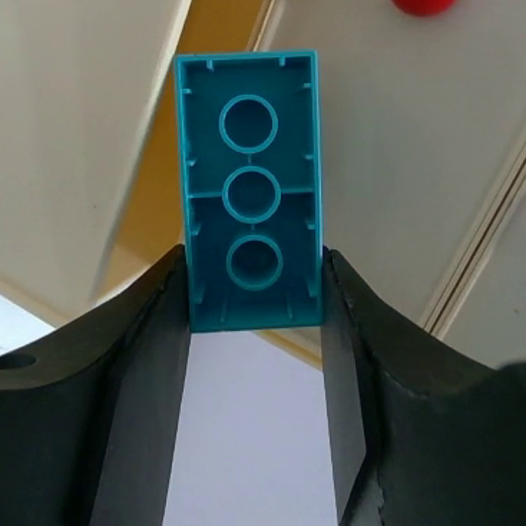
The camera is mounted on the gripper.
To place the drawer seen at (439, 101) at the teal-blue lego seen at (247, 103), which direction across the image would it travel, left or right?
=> left
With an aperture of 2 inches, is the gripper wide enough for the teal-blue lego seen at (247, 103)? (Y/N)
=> Y
